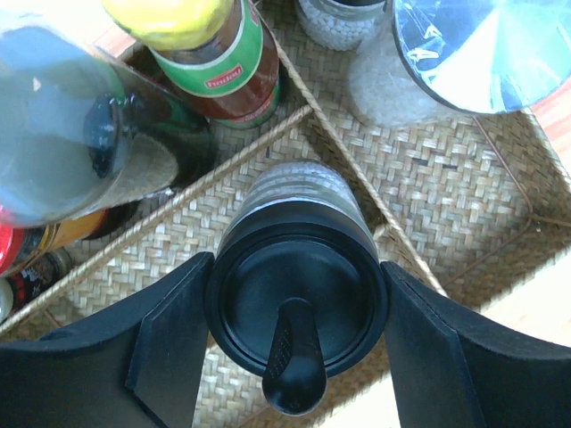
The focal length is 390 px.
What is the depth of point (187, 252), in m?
0.291
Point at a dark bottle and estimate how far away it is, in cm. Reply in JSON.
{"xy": [53, 137], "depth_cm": 10.2}
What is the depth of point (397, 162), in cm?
28.4
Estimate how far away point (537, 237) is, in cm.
27.2
